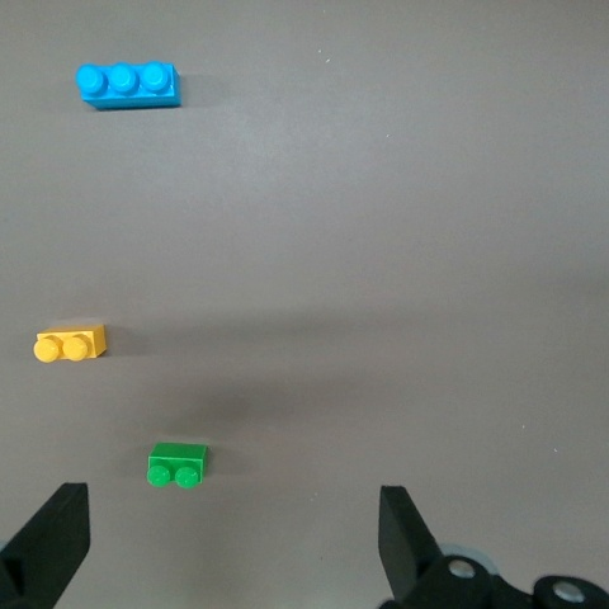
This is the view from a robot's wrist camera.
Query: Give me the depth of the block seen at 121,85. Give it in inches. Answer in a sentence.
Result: From the viewpoint of this photo, the block seen at 121,85 is 19 in away.
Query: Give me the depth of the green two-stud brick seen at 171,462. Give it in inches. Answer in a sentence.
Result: From the viewpoint of this photo, the green two-stud brick seen at 171,462 is 22 in away.
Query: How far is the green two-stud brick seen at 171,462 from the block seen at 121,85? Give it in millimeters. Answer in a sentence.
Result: Going straight from the green two-stud brick seen at 171,462 to the block seen at 121,85 covers 404 mm.
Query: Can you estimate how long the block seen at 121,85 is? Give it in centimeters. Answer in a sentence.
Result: The maximum extent of the block seen at 121,85 is roughly 10 cm.
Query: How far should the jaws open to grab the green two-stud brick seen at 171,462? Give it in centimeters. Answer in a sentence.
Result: Width-wise, the green two-stud brick seen at 171,462 comes in at 6 cm.
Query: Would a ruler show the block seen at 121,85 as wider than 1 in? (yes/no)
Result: yes
